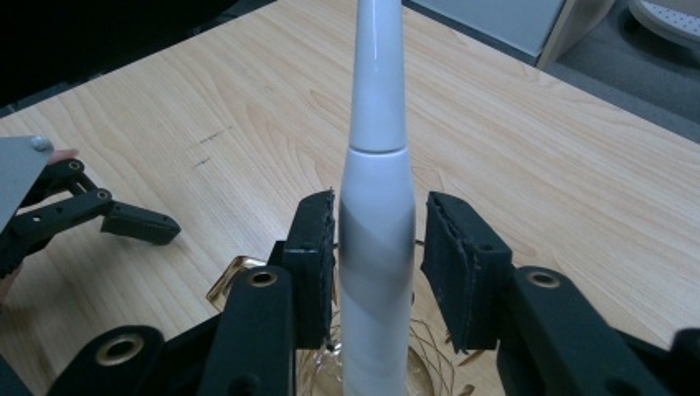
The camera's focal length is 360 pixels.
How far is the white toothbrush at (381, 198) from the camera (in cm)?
8.9
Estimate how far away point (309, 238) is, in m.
0.08
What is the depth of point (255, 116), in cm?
30.9
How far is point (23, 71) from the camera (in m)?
1.08
